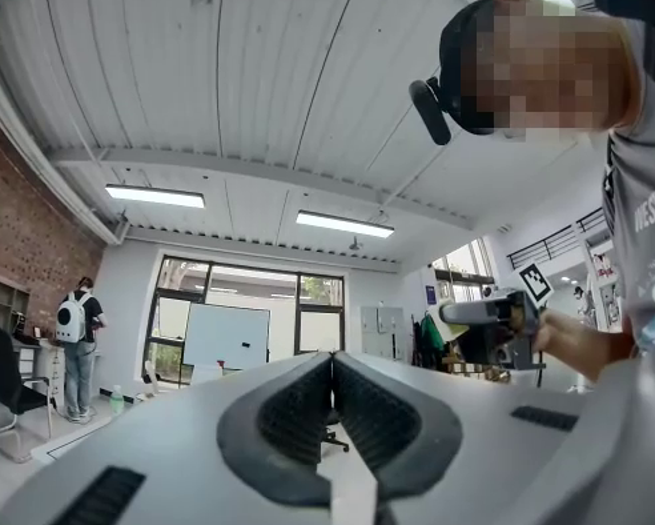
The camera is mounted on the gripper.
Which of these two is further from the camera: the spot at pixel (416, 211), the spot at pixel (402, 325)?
spot at pixel (402, 325)

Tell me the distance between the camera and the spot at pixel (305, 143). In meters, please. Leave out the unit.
1.65

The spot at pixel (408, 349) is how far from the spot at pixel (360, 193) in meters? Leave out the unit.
2.98

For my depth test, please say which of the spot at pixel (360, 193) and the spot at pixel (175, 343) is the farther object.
spot at pixel (175, 343)

